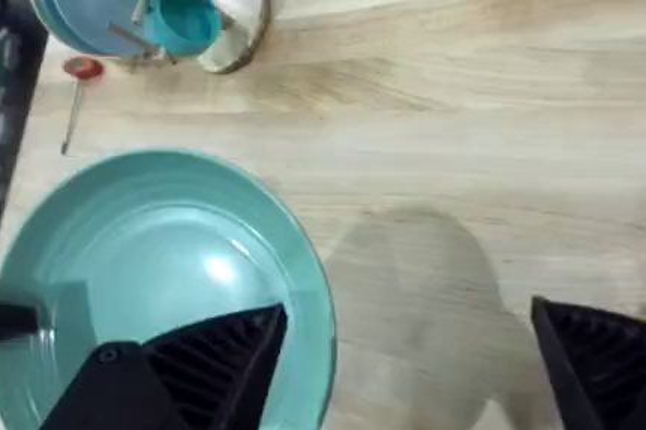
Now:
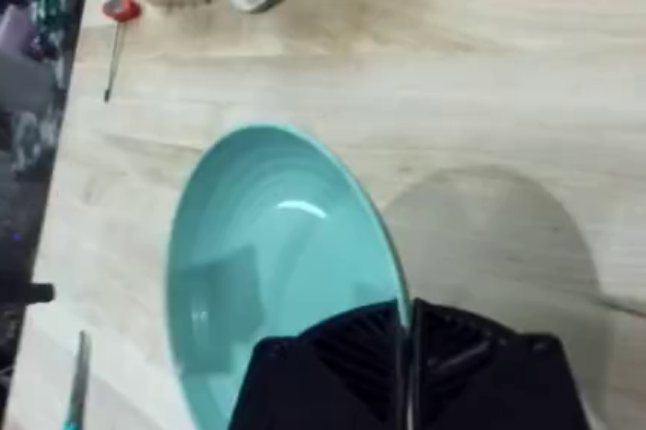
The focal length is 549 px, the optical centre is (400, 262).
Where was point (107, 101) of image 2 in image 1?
[64, 153]
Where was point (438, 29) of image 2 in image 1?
[394, 90]
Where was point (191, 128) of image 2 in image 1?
hidden
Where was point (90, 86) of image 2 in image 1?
[46, 139]
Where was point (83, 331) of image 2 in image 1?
hidden
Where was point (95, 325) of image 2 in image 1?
hidden
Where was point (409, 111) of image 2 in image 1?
[370, 161]
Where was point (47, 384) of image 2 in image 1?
out of view
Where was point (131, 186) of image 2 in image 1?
hidden
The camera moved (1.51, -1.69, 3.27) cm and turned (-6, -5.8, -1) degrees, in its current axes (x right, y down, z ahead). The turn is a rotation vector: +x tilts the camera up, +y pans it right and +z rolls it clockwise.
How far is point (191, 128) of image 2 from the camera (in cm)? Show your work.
Match in image 1: hidden, so can't triangulate
Estimated depth ≈ 56.4 cm
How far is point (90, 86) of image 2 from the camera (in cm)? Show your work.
Match in image 1: (46, 139)
Lens distortion: small
Without the rotation = (46, 139) rotated by (6, 5.8, 1) degrees = (114, 80)
Shift in x = 114 − 90 = 24 px
Pixels from centre = 114 − 400 = -286 px
Depth = (focal length × move right − pixels from centre × move ahead) ÷ shift = (549 × 1.51 − (-286) × 3.27) ÷ 24 = (828.99 − (-935.22)) ÷ 24 = 1764.21 ÷ 24 = 73.5 cm
